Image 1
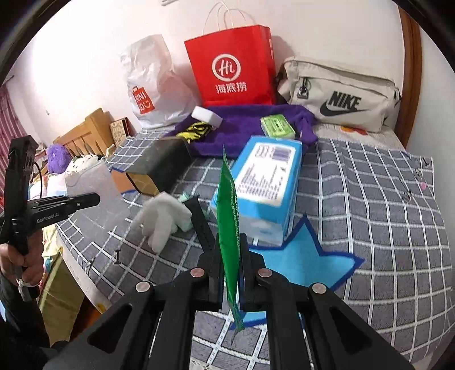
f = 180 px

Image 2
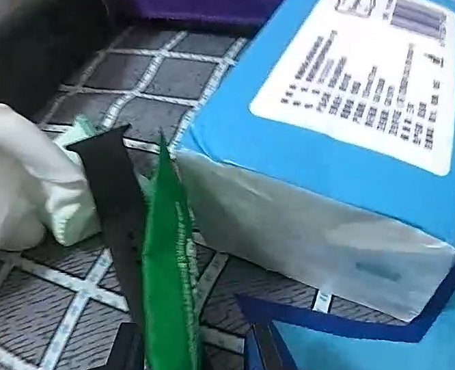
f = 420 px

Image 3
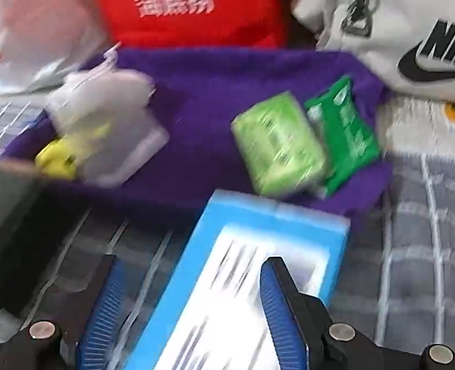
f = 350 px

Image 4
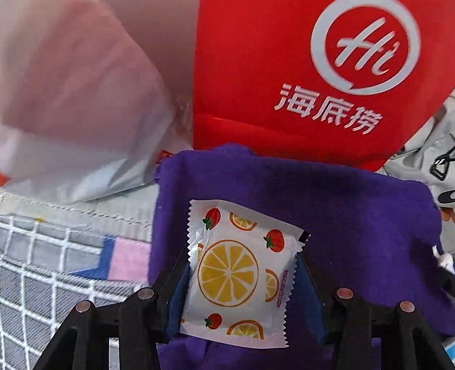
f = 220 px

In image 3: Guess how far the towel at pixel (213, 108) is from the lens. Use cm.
36.1 cm

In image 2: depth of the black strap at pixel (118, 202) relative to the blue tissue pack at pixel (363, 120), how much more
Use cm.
4.4 cm

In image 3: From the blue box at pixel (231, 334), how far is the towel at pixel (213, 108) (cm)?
25.1 cm

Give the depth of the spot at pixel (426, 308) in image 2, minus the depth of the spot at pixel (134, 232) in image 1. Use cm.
-12.6 cm

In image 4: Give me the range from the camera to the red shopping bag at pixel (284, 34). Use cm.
11.3 cm

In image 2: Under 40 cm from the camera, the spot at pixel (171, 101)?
yep

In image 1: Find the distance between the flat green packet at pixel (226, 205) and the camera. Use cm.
8.5 cm

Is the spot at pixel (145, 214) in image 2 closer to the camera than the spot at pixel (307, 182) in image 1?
yep

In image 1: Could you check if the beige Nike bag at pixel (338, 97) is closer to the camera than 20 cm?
nope

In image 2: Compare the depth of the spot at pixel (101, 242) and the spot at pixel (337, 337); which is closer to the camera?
the spot at pixel (337, 337)

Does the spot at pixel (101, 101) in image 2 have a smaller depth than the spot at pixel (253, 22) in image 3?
yep

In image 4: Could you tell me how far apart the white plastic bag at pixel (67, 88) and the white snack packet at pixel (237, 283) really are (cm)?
12.9 cm

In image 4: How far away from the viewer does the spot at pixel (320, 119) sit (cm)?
17.1 cm

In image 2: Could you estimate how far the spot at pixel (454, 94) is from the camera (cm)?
13.2 cm

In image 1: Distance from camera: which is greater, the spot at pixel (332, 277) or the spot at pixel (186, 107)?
the spot at pixel (186, 107)

